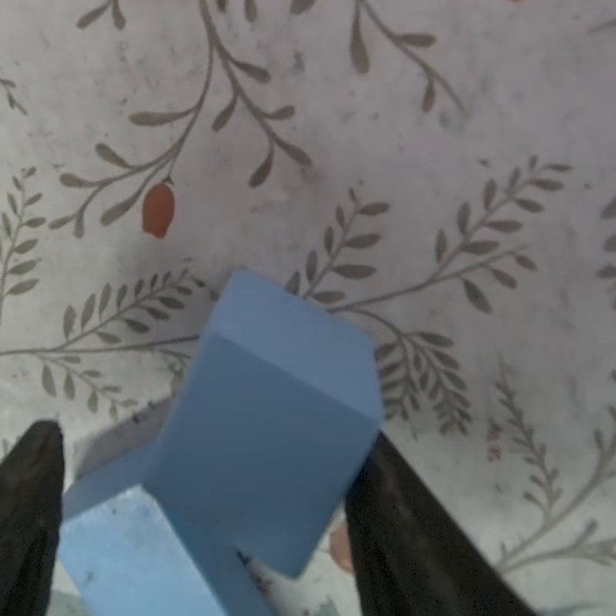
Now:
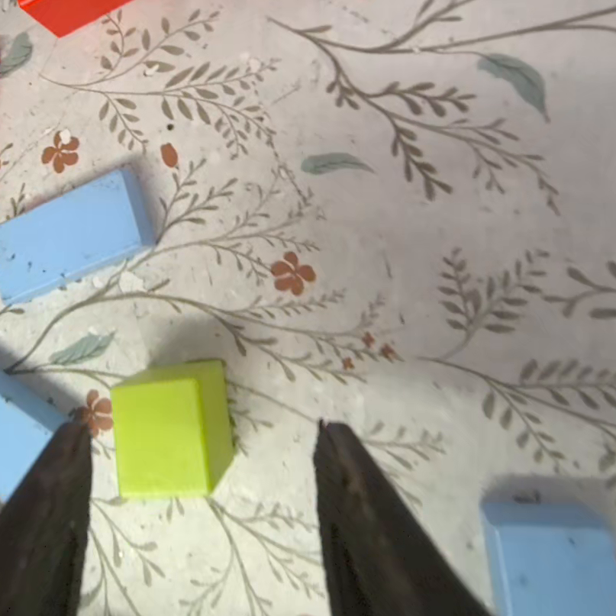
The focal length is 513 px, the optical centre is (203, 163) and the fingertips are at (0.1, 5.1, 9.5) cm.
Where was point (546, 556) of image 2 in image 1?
[103, 537]
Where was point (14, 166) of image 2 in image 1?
out of view
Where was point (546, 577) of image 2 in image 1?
[109, 562]
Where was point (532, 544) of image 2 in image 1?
[89, 530]
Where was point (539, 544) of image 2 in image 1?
[94, 527]
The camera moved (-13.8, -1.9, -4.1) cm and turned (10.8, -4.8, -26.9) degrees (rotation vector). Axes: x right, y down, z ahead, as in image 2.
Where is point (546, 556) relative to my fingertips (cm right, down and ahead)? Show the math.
Same point in image 1: (103, 537)
Lens distortion: small
Without the rotation = (103, 537) rotated by (-10.8, 4.8, 26.9) degrees = (-69, 598)
Shift in x = -69 − 546 = -615 px
Pixels from centre = -69 − 203 = -272 px
Depth = (focal length × move right − pixels from centre × move ahead) ÷ shift = (513 × (-13.8) − (-272) × (-4.1)) ÷ (-615) = (-7079.4 − 1115.2) ÷ (-615) = -8194.6 ÷ (-615) = 13.3 cm
Right of the camera ≈ 8.9 cm
Down from the camera ≈ 9.6 cm
Offset = (right, down, depth) − fingertips = (8.9, 9.6, 13.3) − (0.1, 5.1, 9.5) = (8.8, 4.5, 3.8) cm
Would closing now pinch that exact spot? no
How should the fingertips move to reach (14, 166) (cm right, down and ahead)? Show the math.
Same point in image 1: out of view, so can't triangulate
Estimated depth ≈ 22.1 cm
Right of the camera = (x − centre x) × depth ÷ focal length = (14 − 203) × 22.1 ÷ 513 = -8.1 cm
Down from the camera = (y − centre y) × depth ÷ focal length = (166 − 163) × 22.1 ÷ 513 = 0.1 cm
Offset = (right, down, depth) − fingertips = (-8.1, 0.1, 22.1) − (0.1, 5.1, 9.5) = (-8.2, -5.0, 12.6) cm
Would closing now pinch that exact spot? no
